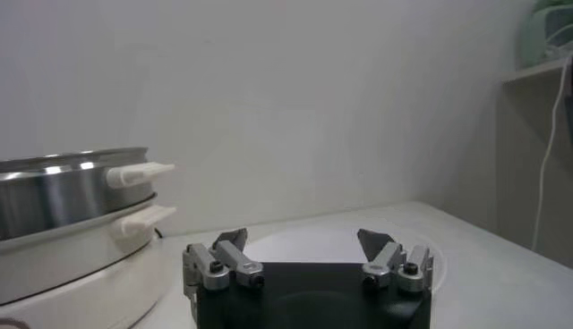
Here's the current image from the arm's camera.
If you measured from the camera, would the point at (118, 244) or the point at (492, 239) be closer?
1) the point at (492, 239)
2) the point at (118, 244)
2) the point at (118, 244)
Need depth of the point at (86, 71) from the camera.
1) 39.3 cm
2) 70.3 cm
2) 70.3 cm
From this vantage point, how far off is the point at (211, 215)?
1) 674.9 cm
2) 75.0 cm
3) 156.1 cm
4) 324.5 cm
2) 75.0 cm
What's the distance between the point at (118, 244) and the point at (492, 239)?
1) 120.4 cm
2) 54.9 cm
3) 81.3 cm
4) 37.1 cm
2) 54.9 cm
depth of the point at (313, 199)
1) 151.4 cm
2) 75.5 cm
2) 75.5 cm
